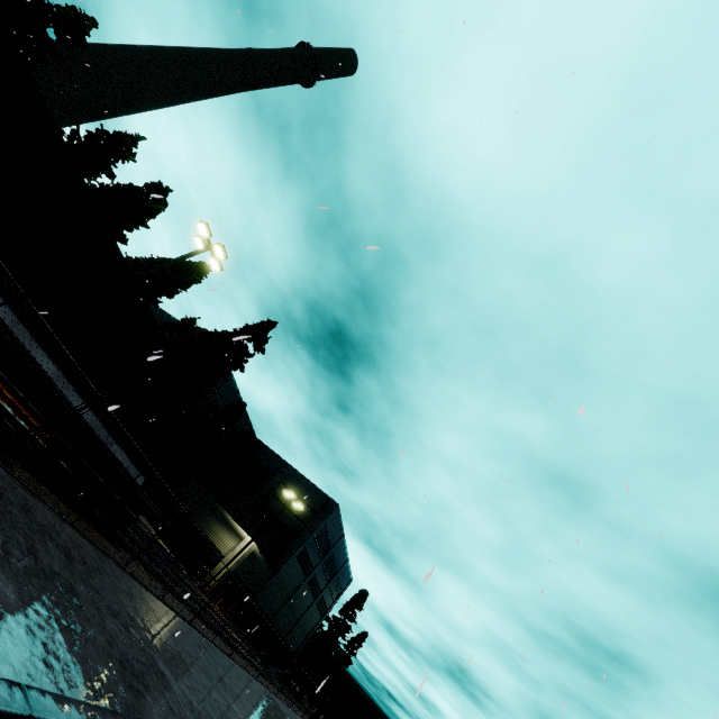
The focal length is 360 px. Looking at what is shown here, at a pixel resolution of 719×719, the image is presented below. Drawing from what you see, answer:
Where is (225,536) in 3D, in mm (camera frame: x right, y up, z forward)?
(-12288, -16196, 32906)

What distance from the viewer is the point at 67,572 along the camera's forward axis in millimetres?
6176

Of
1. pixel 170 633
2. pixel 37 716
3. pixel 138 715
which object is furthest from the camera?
pixel 170 633

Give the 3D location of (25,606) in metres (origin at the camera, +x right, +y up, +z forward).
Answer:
(-3.92, -2.89, 4.21)

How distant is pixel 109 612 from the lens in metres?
6.58

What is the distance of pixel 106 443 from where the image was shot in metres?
9.72

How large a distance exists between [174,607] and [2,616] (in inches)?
475

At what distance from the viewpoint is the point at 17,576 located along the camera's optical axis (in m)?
4.54

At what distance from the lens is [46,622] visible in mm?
4371

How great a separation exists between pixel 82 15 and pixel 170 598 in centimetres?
4323

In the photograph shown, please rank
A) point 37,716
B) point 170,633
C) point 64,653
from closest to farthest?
point 37,716 → point 64,653 → point 170,633

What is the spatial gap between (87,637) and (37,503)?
3743 millimetres

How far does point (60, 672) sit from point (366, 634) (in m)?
95.3

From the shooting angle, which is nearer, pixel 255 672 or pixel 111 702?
pixel 111 702

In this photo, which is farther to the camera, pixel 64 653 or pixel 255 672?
pixel 255 672

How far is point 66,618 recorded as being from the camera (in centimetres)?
493

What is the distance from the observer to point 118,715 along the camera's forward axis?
4270 mm

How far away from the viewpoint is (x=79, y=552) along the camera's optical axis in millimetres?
7559

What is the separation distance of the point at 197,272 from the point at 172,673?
30538 mm

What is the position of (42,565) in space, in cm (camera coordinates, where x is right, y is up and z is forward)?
(-480, -312, 543)

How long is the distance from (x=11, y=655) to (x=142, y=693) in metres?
2.93

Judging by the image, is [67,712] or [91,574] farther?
[91,574]

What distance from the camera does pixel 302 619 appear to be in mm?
48438
